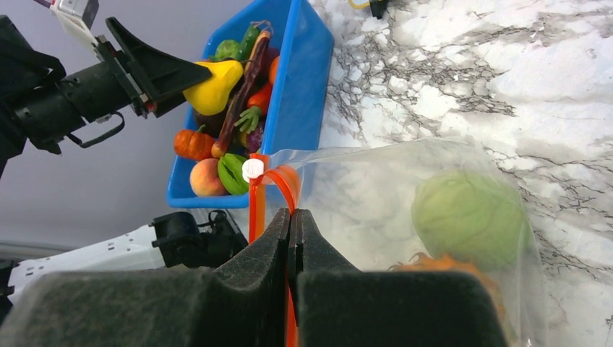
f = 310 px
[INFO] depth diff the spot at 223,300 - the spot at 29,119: -291 mm
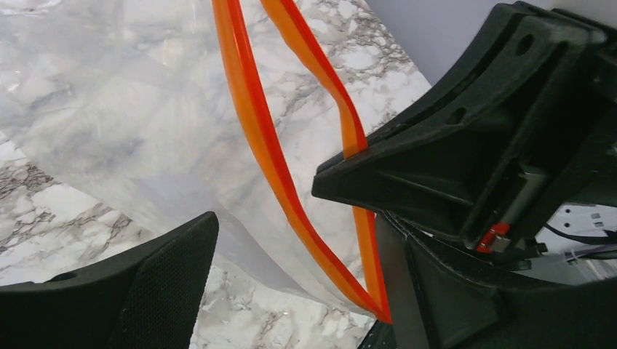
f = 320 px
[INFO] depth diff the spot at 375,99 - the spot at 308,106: 79 mm
